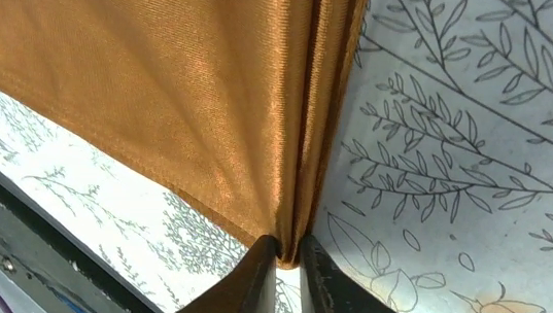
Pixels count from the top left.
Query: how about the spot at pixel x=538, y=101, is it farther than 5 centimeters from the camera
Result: Yes.
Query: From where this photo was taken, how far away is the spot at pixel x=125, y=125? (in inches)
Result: About 7.0 inches from the camera.
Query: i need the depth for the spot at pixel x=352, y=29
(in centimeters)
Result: That's 10.5 centimeters.
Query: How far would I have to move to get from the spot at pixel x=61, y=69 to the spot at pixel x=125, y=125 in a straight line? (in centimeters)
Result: I get 3.6 centimeters.
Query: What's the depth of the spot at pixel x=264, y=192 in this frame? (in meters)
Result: Approximately 0.143 meters.
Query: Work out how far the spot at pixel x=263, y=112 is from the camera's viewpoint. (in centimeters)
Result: It's roughly 12.7 centimeters from the lens.
